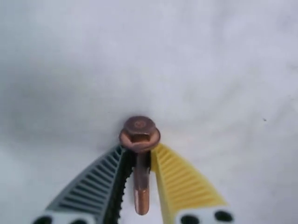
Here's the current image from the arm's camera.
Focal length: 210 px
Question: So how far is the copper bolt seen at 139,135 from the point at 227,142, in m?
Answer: 0.053 meters

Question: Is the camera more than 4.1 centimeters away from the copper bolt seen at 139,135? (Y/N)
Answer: Y

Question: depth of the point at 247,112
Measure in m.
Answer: 0.112 meters

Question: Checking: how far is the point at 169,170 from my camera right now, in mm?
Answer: 100 millimeters

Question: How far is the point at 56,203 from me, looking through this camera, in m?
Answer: 0.082 meters

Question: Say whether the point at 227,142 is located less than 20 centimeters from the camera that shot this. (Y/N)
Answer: Y

